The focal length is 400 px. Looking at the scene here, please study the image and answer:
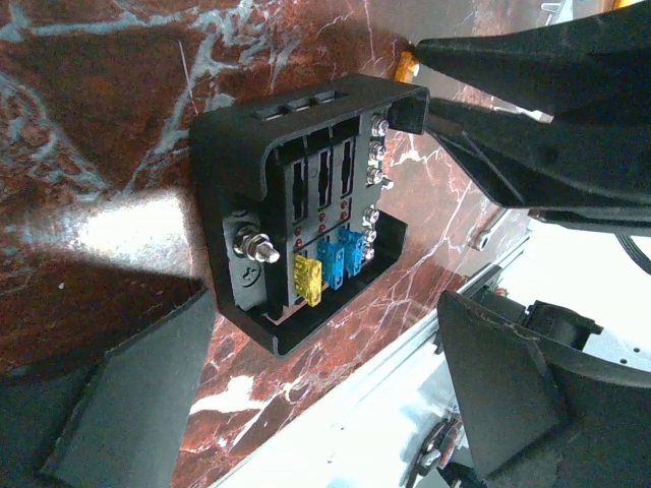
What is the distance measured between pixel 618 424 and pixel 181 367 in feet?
0.338

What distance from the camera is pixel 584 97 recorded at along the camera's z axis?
16.5cm

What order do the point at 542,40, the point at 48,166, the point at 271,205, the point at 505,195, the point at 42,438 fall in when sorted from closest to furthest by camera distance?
the point at 42,438 → the point at 48,166 → the point at 271,205 → the point at 542,40 → the point at 505,195

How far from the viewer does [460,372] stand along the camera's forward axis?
0.122 meters

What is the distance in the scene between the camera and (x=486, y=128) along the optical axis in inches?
6.19

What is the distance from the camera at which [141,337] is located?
91 millimetres

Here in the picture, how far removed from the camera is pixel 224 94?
0.121 meters

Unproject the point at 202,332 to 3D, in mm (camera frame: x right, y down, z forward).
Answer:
(-42, 29, 133)

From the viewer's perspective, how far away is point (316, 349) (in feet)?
0.796

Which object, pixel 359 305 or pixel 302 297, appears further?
pixel 359 305

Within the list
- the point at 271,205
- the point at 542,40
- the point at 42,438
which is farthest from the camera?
the point at 542,40

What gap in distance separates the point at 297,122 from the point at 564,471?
10.1 centimetres

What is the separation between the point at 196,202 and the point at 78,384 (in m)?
0.071

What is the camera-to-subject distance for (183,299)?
0.465 feet

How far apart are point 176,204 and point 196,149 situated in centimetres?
1.9

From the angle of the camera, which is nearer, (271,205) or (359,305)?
(271,205)

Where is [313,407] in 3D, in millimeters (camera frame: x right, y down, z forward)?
(-9, 112, 275)

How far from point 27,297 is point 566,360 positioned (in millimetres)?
127

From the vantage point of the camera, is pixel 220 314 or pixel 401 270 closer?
pixel 220 314

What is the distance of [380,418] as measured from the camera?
1.396 feet

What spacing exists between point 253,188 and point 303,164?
2.5 cm

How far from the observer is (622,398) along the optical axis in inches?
2.50

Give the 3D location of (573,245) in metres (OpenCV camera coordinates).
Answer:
(0.443, 0.000, 0.710)
